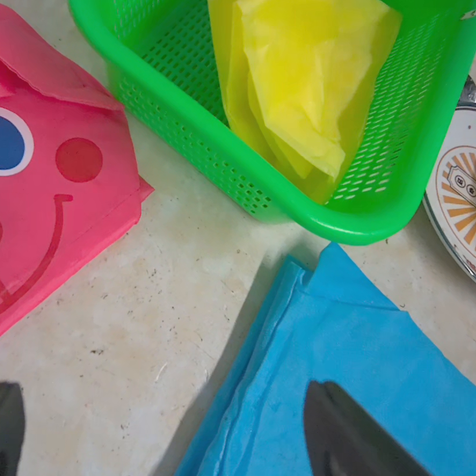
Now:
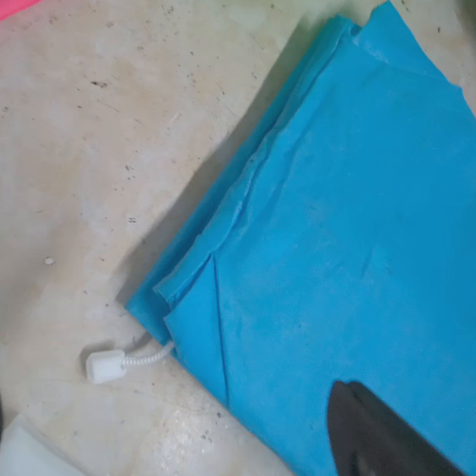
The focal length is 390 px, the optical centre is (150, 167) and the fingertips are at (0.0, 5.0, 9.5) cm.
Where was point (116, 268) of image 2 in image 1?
out of view
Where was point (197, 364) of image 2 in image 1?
out of view
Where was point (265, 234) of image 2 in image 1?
out of view
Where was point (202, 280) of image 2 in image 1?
out of view
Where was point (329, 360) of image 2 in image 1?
out of view
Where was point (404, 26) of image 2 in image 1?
[349, 261]
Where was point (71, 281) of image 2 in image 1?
out of view
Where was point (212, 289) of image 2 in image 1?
out of view
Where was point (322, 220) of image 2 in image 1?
[292, 466]
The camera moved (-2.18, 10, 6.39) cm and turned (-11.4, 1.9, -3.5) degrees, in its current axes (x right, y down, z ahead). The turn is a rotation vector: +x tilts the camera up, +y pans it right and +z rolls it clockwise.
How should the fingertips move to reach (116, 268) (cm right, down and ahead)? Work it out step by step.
Match in image 1: out of view, so can't triangulate
Estimated depth ~ 19.3 cm
Right of the camera ~ -1.7 cm
Down from the camera ~ 4.7 cm
Offset = (right, down, depth) - fingertips = (-1.7, 4.7, 19.3) - (0.0, 5.0, 9.5) = (-1.7, -0.3, 9.8) cm
Is that point where the fingertips would close? no
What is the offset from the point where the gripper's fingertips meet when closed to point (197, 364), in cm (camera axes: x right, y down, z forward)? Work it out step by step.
Match in image 1: out of view, so can't triangulate
Estimated depth ~ 17.4 cm
Right of the camera ~ 2.1 cm
Down from the camera ~ 8.2 cm
Offset = (right, down, depth) - fingertips = (2.1, 8.2, 17.4) - (0.0, 5.0, 9.5) = (2.1, 3.2, 7.9) cm
Is that point where the fingertips would close? no
